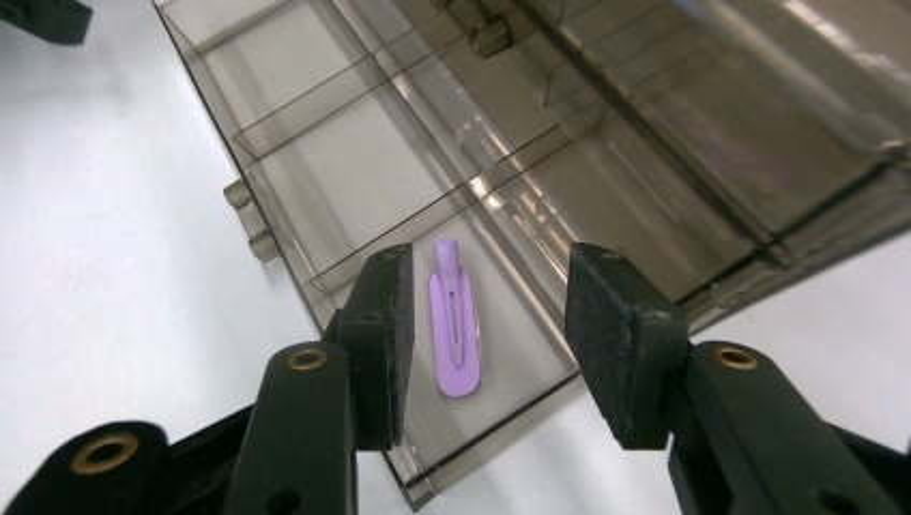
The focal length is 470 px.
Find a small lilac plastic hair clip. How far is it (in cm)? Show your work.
Position in the image: (456, 350)
Opposite edges: (448, 240), (460, 396)
Size in the image = √((460 − 448)² + (396 − 240)²) = 156 px
True size ≈ 5.4 cm
Depth = focal length × true size / size in the image = 470 × 5.4 / 156 = 16.3 cm
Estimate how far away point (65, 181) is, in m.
0.203
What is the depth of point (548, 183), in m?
0.178
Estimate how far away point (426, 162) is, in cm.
18.7
